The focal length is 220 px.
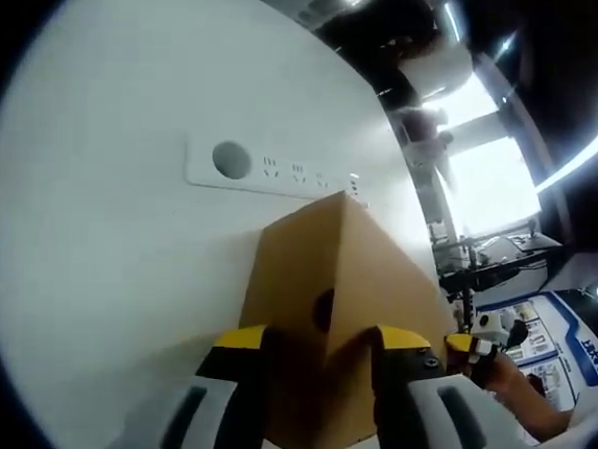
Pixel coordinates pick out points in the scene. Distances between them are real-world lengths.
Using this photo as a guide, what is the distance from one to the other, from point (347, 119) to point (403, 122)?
261.5 cm

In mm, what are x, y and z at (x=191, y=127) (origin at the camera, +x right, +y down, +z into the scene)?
(-101, -89, 173)

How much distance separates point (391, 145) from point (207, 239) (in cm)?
66.5

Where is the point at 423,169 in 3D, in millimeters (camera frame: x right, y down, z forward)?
(1358, -622, 2118)

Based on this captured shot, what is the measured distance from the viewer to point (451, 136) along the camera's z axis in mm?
2406

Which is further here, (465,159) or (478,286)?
(465,159)

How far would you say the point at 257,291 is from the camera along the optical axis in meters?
0.15

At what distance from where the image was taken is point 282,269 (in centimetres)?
14.2

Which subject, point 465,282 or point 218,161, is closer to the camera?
point 218,161

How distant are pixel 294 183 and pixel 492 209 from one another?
4.38 meters

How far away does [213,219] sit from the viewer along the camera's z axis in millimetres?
169

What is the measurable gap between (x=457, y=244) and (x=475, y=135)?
3337 millimetres

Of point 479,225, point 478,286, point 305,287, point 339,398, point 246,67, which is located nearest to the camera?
point 339,398

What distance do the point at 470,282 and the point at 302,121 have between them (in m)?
0.88

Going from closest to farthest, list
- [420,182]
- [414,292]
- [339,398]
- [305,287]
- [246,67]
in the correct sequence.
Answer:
[339,398] → [305,287] → [414,292] → [246,67] → [420,182]

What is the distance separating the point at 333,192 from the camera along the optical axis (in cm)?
30.3

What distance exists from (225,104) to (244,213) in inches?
5.00

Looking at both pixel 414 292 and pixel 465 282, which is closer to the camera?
pixel 414 292

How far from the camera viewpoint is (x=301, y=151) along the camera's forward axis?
278mm

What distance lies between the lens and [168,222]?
0.14m

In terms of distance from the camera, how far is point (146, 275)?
120 millimetres

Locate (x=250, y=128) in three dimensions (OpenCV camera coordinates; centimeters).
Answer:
(-5.5, -10.6, 22.6)

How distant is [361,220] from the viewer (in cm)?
13.9
